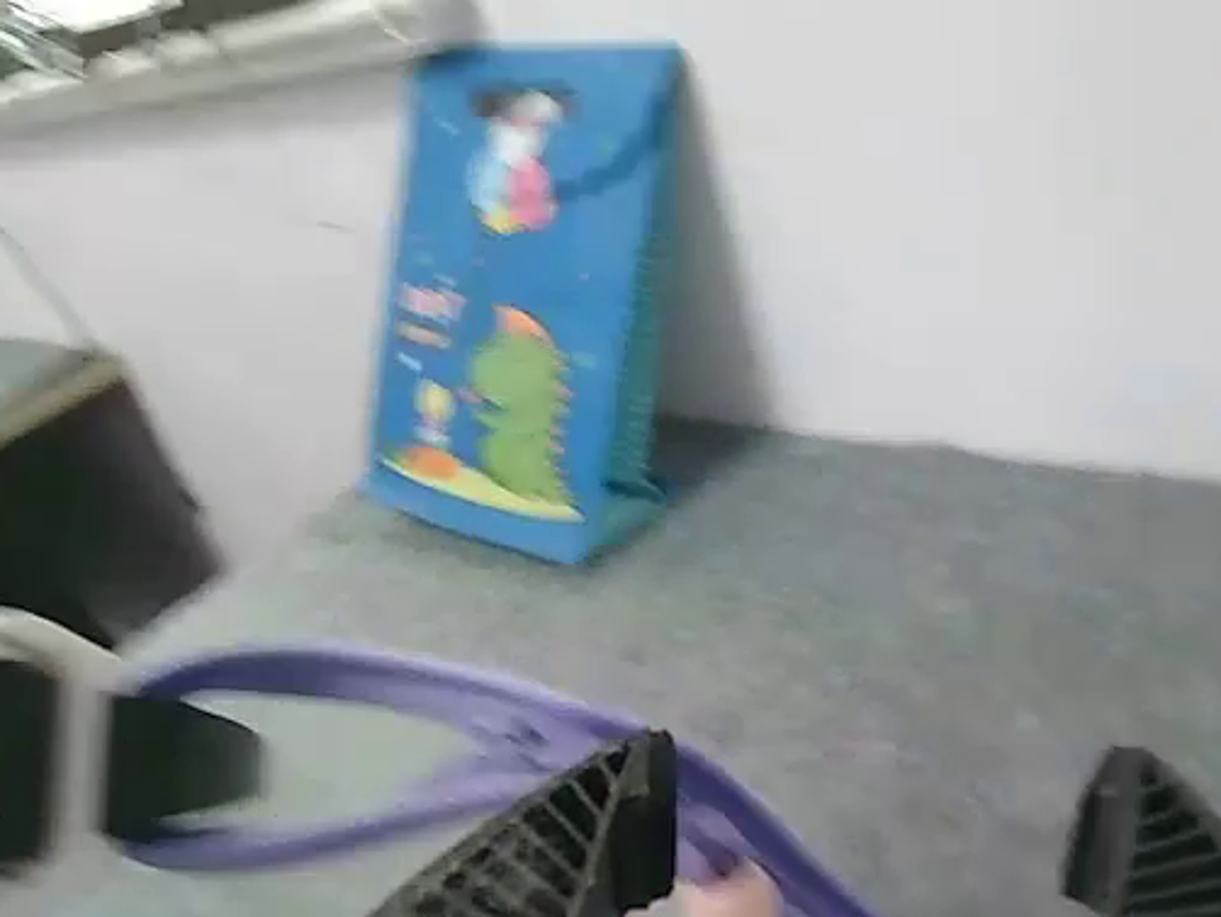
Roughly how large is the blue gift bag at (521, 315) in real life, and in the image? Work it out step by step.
Physical size ~ 26.2 cm
Edges: (513, 547), (531, 48)
Size in pixels = sqrt((531 - 513)**2 + (547 - 48)**2) = 499 px
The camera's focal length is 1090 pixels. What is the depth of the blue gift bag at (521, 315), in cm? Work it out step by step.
Distance from the camera = focal length * physical size / size in pixels = 1090 * 26.2 / 499 = 57.2 cm
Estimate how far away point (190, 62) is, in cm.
72.9
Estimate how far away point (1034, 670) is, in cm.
43.4
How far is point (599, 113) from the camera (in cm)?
54.9
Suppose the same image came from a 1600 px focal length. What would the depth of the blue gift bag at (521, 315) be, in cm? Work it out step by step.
Distance from the camera = focal length * physical size / size in pixels = 1600 * 26.2 / 499 = 84.0 cm
